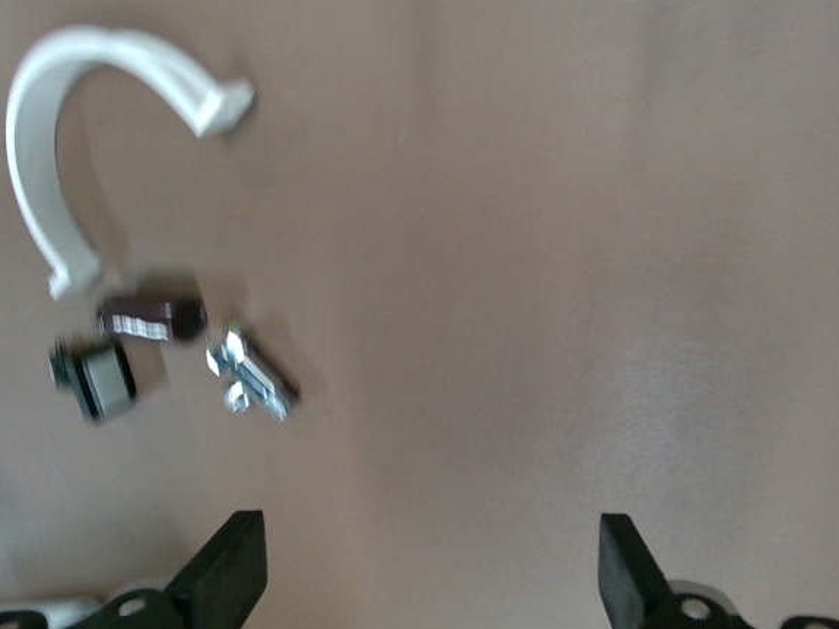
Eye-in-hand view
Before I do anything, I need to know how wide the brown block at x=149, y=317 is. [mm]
31
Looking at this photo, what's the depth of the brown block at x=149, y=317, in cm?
34.3
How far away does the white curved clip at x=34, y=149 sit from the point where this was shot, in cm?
33.7
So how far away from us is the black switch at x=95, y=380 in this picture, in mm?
387
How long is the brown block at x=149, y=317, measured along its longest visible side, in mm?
66
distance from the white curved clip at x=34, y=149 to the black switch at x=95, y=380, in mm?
152
